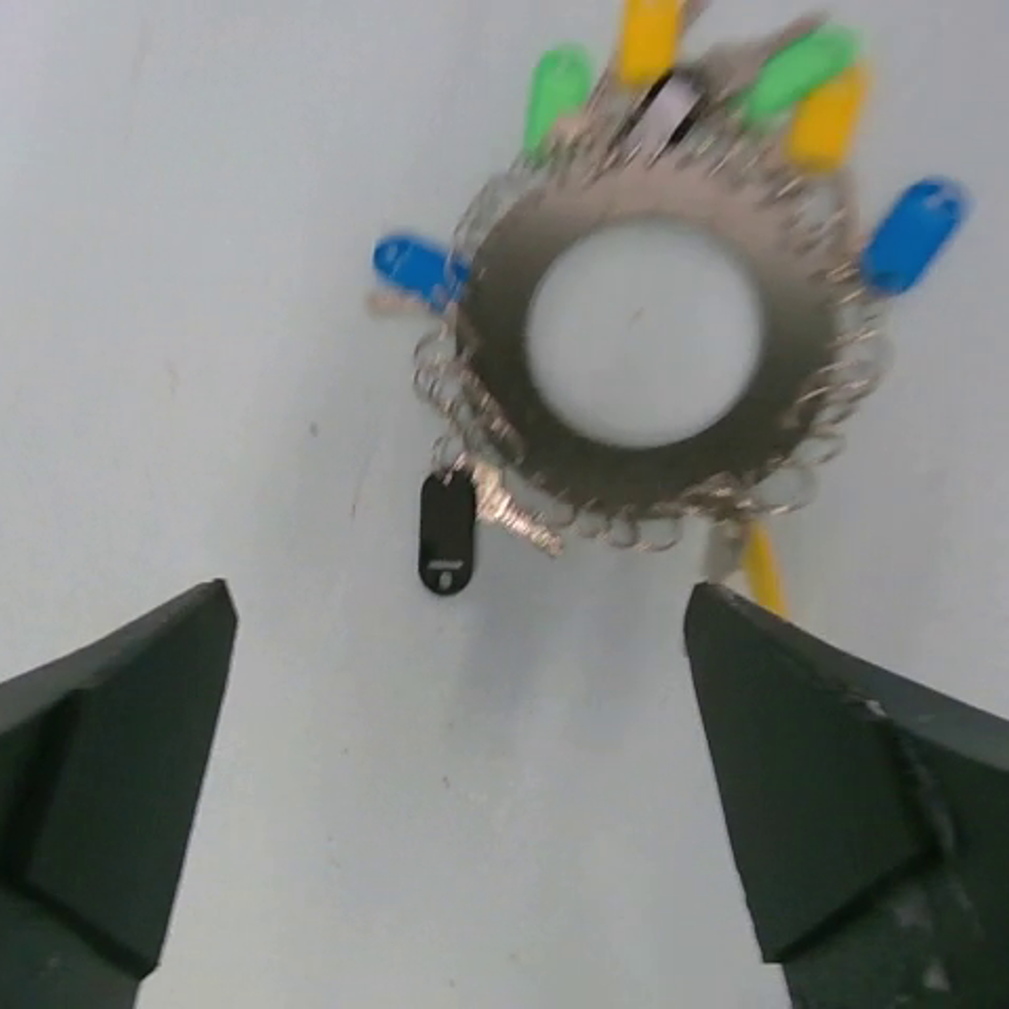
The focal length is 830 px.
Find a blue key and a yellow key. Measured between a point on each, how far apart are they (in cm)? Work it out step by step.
Blue key: pixel (930, 209), depth ≈ 29.1 cm
Yellow key: pixel (822, 127), depth ≈ 31.9 cm
Gap in the image plane ≈ 5.0 cm
Depth gap = 31.9 − 29.1 = 2.8 cm
Distance = √(gap in the image plane² + depth gap²) = √(5.0² + 2.8²) = 5.7 cm
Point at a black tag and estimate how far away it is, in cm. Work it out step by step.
Pixel: (448, 495)
Opposite edges: (445, 596), (449, 474)
Span in pixels = √((449 − 445)² + (596 − 474)²) = 122 px
Actual span ≈ 4.8 cm
Distance from the camera = focal length × actual span ÷ span in pixels = 830 × 4.8 ÷ 122 = 32.7 cm
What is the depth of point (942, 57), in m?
0.319
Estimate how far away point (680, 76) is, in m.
0.330
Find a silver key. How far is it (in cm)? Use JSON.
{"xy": [495, 505], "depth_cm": 32.7}
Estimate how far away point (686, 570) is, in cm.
30.9
